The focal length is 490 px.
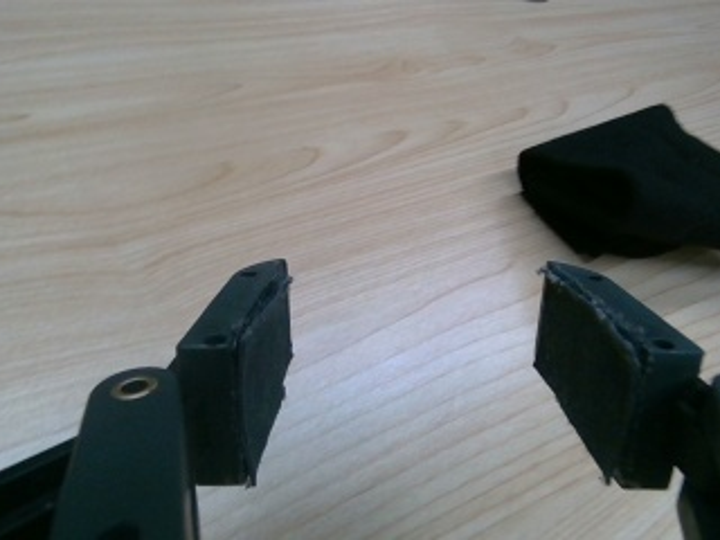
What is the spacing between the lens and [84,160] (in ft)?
0.689

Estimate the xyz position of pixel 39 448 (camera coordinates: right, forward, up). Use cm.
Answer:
(-8.9, 13.7, -5.0)

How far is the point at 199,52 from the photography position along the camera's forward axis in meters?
0.276

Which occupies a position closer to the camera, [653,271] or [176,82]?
[653,271]

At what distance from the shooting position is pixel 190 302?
0.569 ft

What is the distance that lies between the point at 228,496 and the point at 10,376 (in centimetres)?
7.7

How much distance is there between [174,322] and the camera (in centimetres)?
16.7

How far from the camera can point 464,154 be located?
9.90 inches

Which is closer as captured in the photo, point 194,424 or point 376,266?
point 194,424

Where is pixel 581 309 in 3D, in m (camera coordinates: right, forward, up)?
(0.039, 0.085, -0.007)

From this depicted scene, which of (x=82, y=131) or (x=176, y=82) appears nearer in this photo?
(x=82, y=131)

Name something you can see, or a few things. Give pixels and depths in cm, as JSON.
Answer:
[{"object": "cloth", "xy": [667, 185], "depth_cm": 18.6}]

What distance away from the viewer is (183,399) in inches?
2.84

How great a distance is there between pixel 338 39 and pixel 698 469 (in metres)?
0.306

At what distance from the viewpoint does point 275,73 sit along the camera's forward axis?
27.4cm

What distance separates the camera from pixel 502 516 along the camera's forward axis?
142 millimetres

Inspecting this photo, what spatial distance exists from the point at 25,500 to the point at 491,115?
27.3 cm

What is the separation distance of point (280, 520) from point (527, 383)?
0.093m
